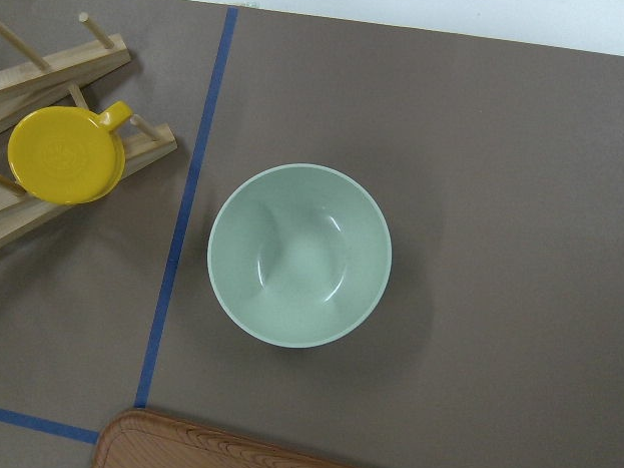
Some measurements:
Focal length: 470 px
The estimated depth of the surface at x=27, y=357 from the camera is 15.6 inches.
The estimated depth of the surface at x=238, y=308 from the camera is 13.6 inches.
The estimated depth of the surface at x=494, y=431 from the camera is 14.1 inches.
